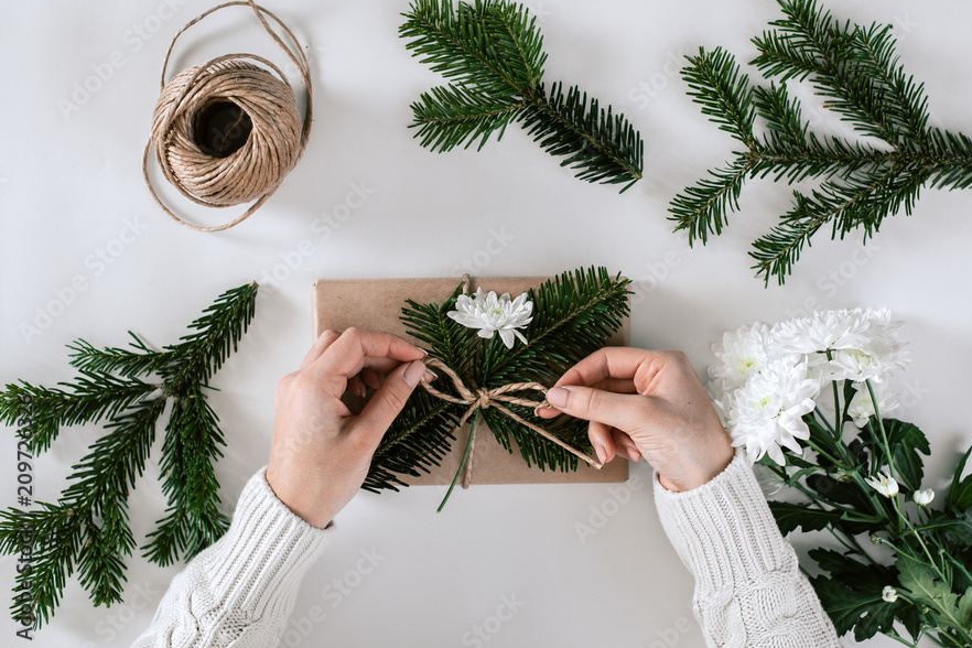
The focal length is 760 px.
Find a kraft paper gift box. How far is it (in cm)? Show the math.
Position in the image: (388, 317)
Endpoints: (320, 280), (622, 481)
Span in the image = √((622 - 320)² + (481 - 280)²) = 363 px
Real span ≈ 26.5 cm
Depth = focal length × real span / span in the image = 760 × 26.5 / 363 = 55.5 cm
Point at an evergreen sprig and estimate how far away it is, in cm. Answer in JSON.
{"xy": [829, 161], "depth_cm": 55.3}
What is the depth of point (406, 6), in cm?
55.4
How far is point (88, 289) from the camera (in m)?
0.559
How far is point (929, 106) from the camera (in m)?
0.572
